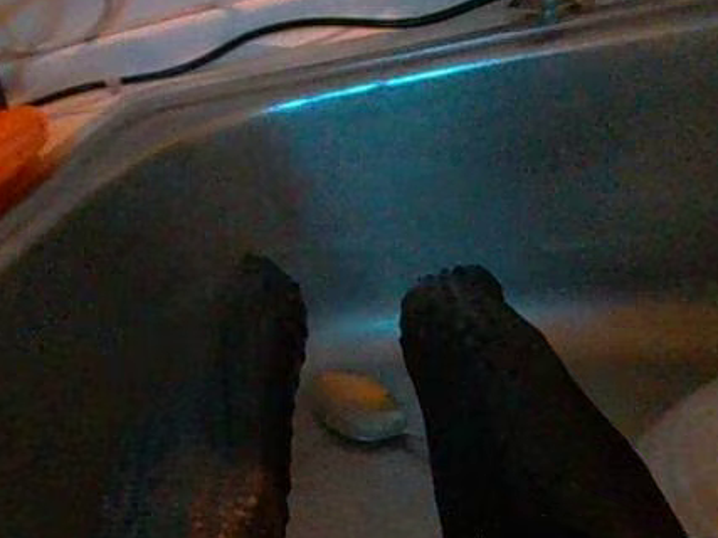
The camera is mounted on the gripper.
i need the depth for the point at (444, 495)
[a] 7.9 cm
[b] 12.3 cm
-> a
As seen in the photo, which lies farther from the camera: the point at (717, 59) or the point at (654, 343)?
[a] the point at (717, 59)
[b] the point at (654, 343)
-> b
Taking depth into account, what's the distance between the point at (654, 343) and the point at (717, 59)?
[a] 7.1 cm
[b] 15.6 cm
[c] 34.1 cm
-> b
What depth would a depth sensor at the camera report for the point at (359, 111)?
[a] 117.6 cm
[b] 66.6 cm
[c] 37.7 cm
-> c
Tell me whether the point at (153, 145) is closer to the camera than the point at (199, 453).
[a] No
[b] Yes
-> a
